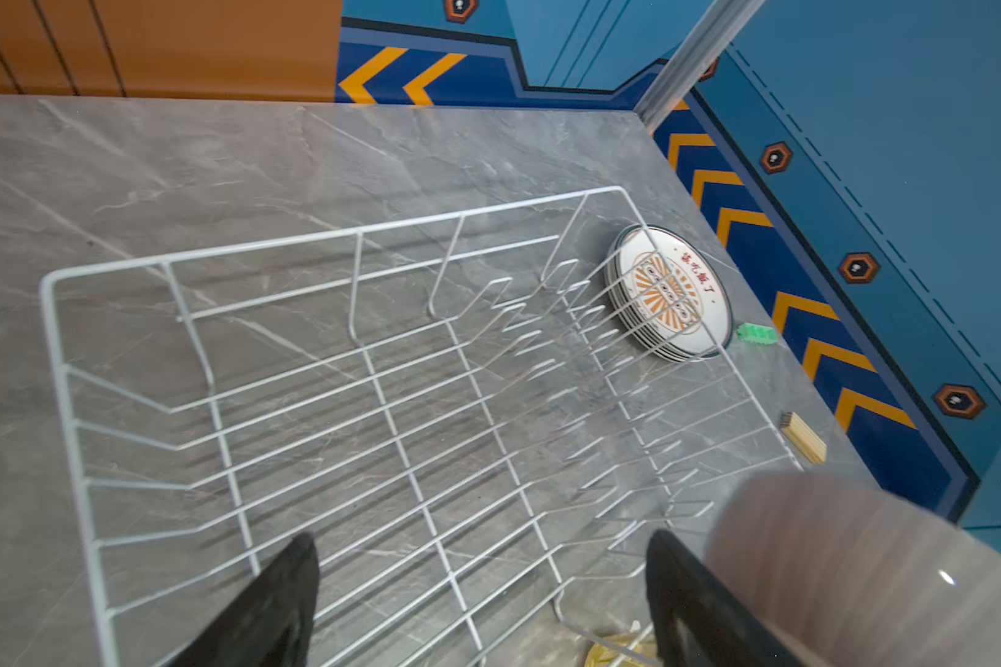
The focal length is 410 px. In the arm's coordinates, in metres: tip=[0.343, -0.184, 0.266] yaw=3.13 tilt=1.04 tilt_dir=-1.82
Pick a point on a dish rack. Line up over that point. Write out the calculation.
Dish rack: pixel (395, 387)
Spot straight below the gripper: (346, 574)
Error right in the image ~ 0.020 m
Error up in the image ~ 0.134 m
Image right, in the arm's axes = (cos(yaw), sin(yaw)) = (cos(3.13), sin(3.13)) = (-1.000, 0.012)
Image up, in the arm's axes = (-sin(yaw), cos(yaw)) = (-0.012, -1.000)
Move = error right * image right + error up * image up = 0.020 * (-1.000, 0.012) + 0.134 * (-0.012, -1.000) = (-0.022, -0.134) m
Target = tip + move = (0.343, -0.184) + (-0.022, -0.134) = (0.321, -0.318) m
Distance to move = sqrt((-0.022)**2 + (-0.134)**2) = 0.136 m
Lined up to begin with (within 0.02 m)? 0.136 >= 0.02, so no
